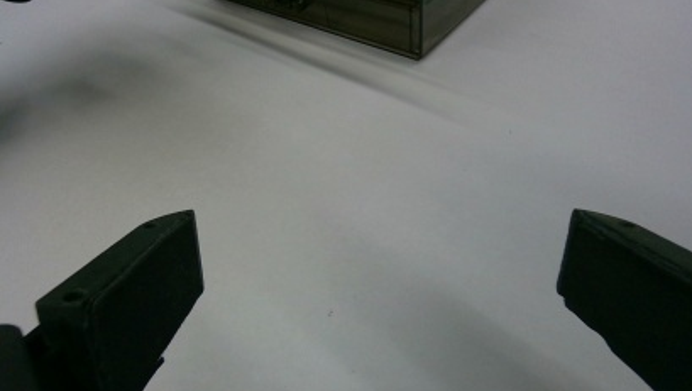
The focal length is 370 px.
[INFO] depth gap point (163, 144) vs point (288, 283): 0.068 metres.
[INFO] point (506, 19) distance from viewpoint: 0.251 metres.
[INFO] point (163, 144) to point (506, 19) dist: 0.242 metres.
